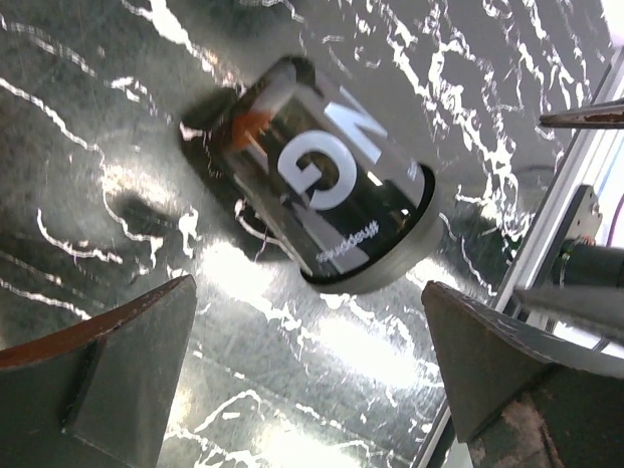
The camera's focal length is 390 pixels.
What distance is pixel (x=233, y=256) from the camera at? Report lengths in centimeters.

Roughly 22.1 cm

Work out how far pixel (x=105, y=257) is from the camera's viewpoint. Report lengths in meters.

Roughly 0.184 m

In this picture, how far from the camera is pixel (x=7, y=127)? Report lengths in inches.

Roughly 6.2 in

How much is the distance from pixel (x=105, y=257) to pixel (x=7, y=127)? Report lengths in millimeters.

Roughly 65 mm

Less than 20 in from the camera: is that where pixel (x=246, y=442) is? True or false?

True

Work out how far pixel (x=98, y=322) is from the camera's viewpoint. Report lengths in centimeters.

Roughly 9.5 cm

